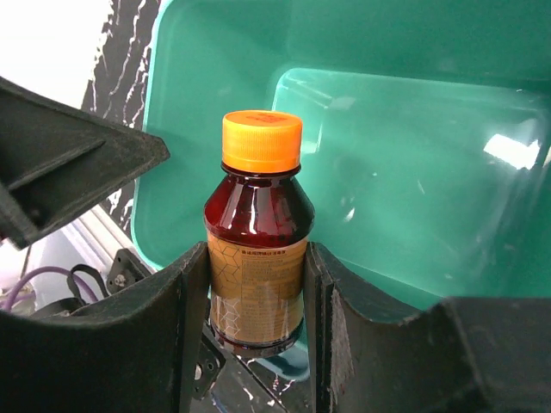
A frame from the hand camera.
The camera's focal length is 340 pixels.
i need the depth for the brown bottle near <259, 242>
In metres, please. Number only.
0.118
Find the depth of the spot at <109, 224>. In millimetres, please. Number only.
440
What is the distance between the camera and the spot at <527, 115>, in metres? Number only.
0.202
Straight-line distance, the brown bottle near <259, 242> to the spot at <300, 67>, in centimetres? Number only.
20.2
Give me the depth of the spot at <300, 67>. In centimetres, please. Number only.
27.4
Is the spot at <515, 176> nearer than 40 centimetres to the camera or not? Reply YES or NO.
YES
